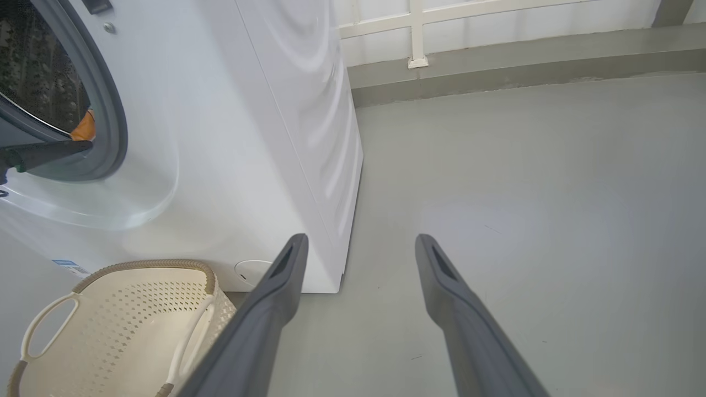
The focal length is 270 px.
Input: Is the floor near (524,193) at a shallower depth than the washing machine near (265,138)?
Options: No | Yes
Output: No
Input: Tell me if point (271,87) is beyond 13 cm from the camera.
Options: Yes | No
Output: Yes
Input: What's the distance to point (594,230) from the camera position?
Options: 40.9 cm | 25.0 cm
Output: 40.9 cm
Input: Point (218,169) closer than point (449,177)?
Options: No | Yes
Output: Yes
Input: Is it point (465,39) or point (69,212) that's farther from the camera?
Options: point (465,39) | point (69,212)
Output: point (465,39)
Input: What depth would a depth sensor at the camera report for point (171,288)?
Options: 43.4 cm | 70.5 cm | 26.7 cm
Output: 43.4 cm
